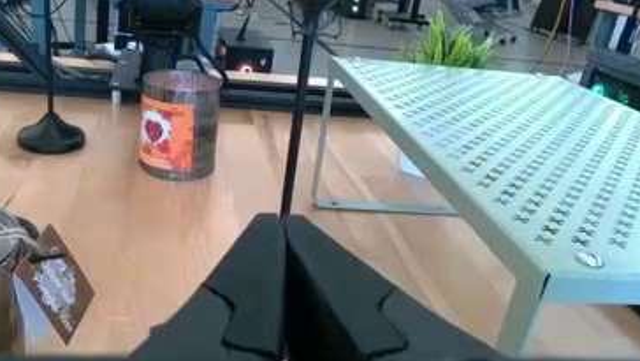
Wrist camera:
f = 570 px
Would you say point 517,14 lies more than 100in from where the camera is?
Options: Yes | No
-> Yes
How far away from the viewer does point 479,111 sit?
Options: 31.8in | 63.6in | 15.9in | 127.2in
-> 15.9in
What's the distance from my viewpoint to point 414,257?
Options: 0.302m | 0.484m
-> 0.484m
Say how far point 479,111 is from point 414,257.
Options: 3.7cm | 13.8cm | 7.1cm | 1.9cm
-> 13.8cm
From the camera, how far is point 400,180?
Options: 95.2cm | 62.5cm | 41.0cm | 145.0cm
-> 62.5cm
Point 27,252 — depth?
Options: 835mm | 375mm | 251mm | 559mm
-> 251mm
